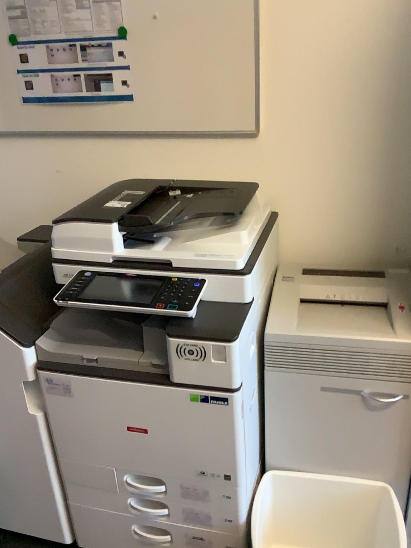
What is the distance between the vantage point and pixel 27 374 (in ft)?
4.93

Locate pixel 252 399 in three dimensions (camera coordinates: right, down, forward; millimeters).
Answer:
(143, 381, 1586)

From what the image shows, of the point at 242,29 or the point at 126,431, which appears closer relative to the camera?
the point at 126,431

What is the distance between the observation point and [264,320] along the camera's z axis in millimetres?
1527

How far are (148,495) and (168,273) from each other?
69 cm

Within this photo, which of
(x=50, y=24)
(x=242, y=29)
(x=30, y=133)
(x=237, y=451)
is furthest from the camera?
(x=30, y=133)

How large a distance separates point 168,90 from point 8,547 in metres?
1.64

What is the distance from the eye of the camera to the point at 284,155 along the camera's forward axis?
1.73m

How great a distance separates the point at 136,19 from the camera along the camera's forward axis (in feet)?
5.39

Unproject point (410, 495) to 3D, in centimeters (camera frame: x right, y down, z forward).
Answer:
(62, 67, 158)

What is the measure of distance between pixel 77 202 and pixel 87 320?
60cm

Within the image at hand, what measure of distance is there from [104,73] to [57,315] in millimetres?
808

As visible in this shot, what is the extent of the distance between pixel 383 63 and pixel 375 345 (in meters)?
0.83

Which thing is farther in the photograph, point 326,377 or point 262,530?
point 262,530

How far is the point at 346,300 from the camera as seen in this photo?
158 cm

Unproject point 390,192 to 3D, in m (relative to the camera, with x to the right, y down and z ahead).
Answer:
(0.61, -0.27, 1.70)

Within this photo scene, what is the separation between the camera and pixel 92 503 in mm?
1656

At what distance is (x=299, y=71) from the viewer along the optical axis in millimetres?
1606

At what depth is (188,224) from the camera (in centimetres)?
159

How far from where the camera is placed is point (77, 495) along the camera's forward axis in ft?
5.45

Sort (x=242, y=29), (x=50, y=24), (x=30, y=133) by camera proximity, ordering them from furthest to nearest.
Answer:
(x=30, y=133) > (x=50, y=24) > (x=242, y=29)

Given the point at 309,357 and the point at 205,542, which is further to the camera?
the point at 205,542

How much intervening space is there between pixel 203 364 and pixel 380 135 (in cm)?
92
